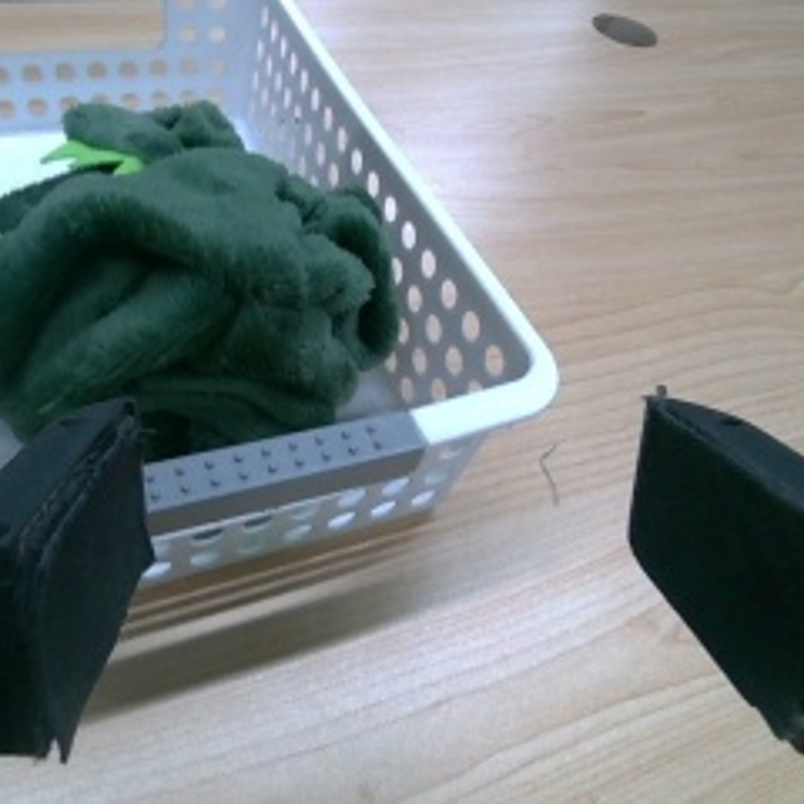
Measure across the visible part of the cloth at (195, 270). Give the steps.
Physical size ≈ 10.8 cm
Edge pixels: (15, 431), (298, 179)
Apparent size = √((298 - 15)² + (431 - 179)²) = 379 px
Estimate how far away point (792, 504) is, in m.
0.072
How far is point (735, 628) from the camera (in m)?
0.081
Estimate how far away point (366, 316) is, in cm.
22.9
